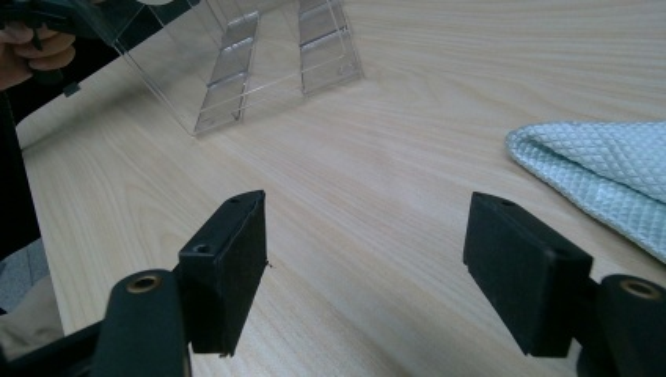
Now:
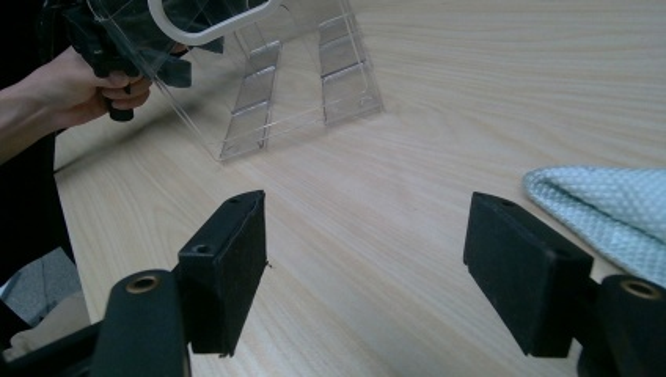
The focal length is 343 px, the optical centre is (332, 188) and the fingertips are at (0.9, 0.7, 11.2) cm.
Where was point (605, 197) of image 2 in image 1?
[590, 152]
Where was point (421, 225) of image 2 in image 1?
[401, 191]
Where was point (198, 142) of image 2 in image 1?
[171, 115]
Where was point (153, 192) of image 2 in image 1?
[125, 169]
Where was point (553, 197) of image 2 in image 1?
[536, 156]
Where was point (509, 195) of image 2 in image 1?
[492, 157]
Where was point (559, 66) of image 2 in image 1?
[546, 26]
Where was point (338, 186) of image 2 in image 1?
[315, 155]
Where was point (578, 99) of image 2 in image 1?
[564, 58]
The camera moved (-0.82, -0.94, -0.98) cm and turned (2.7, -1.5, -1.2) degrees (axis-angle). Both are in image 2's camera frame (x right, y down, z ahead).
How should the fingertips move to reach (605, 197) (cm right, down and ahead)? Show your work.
In image 1: (590, 152)
Lens distortion: small
Corrected for the turn = (590, 152) rotated by (-2.7, 1.5, 1.2) degrees = (604, 173)
Shift in y = 173 - 197 = -24 px
Pixels from centre = 173 - 188 = -15 px
Depth = (focal length × move down - pixels from centre × move ahead) / shift = (343 × (-0.94) - (-15) × (-0.98)) / (-24) = (-322.42 - 14.7) / (-24) = -337.12 / (-24) = 14.0 cm
Right of the camera ≈ 11.3 cm
Down from the camera ≈ 0.4 cm
From the fingertips = (right, down, depth) - fingertips = (11.3, 0.4, 14.0) - (0.9, 0.7, 11.2) = (10.4, -0.3, 2.8) cm
If I closed now, would that point be between the fingertips? no
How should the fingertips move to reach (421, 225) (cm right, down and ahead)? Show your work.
In image 1: (401, 191)
Lens distortion: small
Corrected for the turn = (401, 191) rotated by (-2.7, 1.5, 1.2) degrees = (410, 209)
Shift in y = 209 - 225 = -16 px
Pixels from centre = 209 - 188 = 21 px
Depth = (focal length × move down - pixels from centre × move ahead) / shift = (343 × (-0.94) - 21 × (-0.98)) / (-16) = (-322.42 - (-20.58)) / (-16) = -301.84 / (-16) = 18.9 cm
Right of the camera = (x - centre x) × depth / focal length = (421 - 332) × 18.9 / 343 = 4.9 cm
Down from the camera = (y - centre y) × depth / focal length = (225 - 188) × 18.9 / 343 = 2.0 cm
From the fingertips = (right, down, depth) - fingertips = (4.9, 2.0, 18.9) - (0.9, 0.7, 11.2) = (4.0, 1.3, 7.7) cm
If I closed now, would that point be between the fingertips? no
